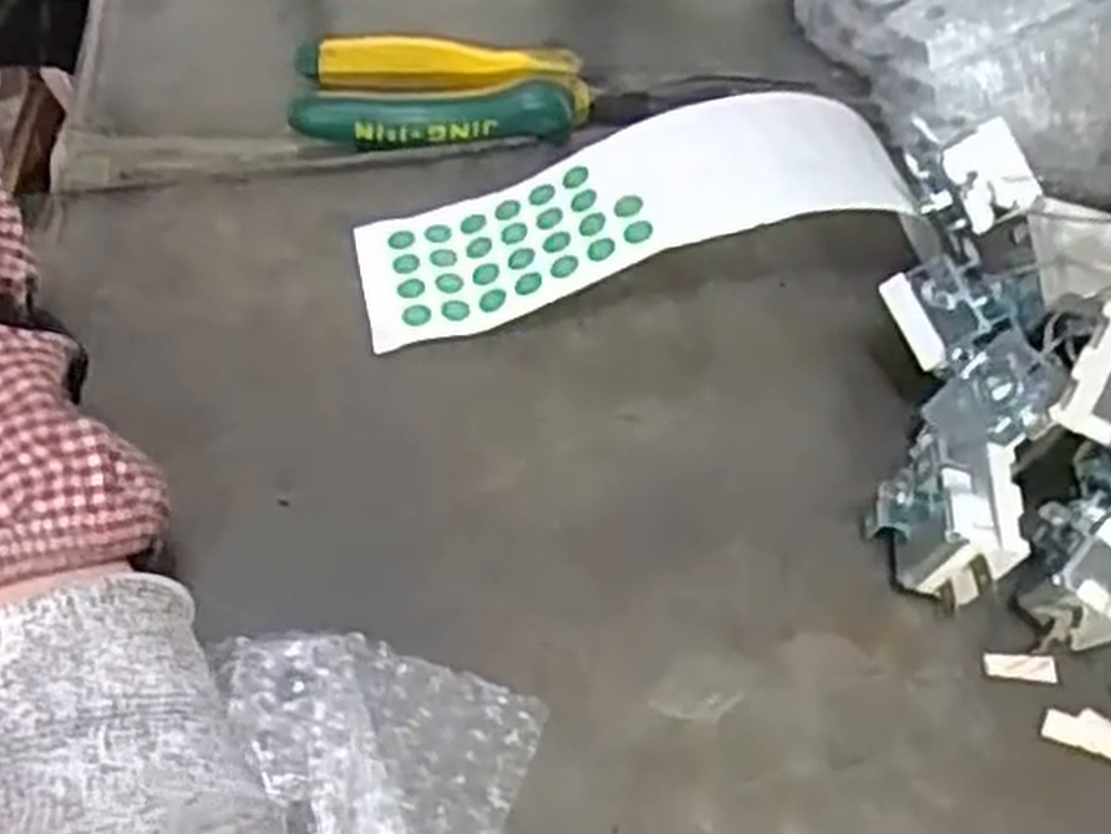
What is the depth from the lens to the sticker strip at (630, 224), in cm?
39.5
